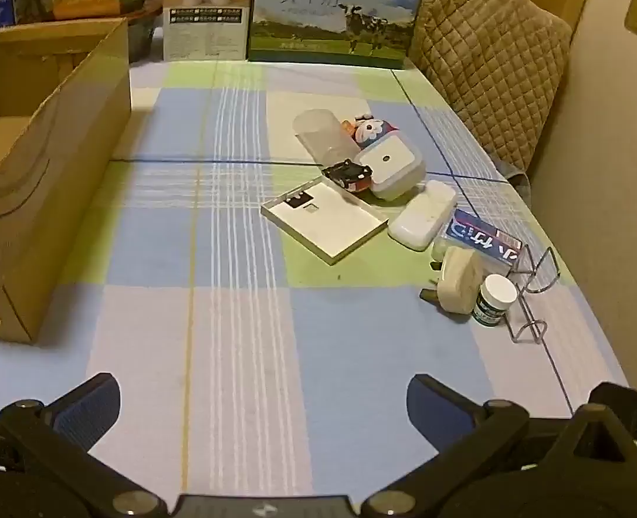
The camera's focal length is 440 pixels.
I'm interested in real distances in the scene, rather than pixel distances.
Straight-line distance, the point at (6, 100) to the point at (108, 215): 27.1 centimetres.
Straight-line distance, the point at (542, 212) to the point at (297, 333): 97.2 centimetres.
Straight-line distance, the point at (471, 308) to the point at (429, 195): 14.4 centimetres.
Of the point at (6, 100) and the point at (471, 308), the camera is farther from the point at (6, 100).
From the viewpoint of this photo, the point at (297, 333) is 31.5 centimetres away.
